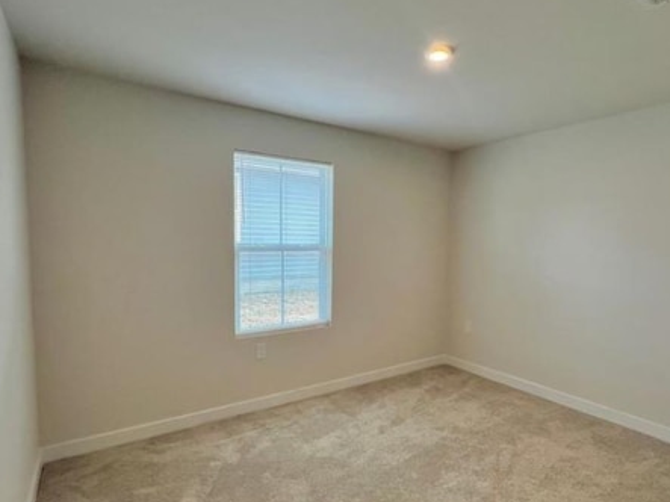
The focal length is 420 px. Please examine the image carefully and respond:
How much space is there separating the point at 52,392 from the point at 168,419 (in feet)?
2.31

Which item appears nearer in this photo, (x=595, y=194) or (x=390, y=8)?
(x=390, y=8)

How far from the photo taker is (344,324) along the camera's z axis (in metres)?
3.68

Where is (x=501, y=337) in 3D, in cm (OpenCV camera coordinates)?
(158, 82, 381)

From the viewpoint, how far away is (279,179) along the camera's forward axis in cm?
336

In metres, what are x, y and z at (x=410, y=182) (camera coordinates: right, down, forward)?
(0.75, -0.66, 4.03)

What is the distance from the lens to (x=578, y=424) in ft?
9.51

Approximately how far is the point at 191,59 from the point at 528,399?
347 centimetres

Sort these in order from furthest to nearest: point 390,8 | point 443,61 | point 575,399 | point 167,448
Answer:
1. point 575,399
2. point 167,448
3. point 443,61
4. point 390,8

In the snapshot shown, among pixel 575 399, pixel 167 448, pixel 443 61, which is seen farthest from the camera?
pixel 575 399

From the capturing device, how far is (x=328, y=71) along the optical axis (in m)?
2.44

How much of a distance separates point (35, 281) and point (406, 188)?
2932 mm

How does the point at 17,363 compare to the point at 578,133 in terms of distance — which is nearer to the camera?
the point at 17,363

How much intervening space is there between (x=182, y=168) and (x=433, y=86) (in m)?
1.73

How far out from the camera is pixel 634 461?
7.77ft

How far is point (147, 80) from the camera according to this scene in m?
2.72

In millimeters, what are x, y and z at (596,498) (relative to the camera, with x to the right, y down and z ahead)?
(1363, 1286, 2026)

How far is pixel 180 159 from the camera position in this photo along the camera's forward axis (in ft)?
9.56

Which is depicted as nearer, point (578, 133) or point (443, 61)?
point (443, 61)

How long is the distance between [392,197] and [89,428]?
2.90 meters

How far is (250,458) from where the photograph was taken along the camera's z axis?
2511 mm

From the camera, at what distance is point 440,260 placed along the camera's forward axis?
14.2 feet

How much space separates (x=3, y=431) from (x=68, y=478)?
96 cm
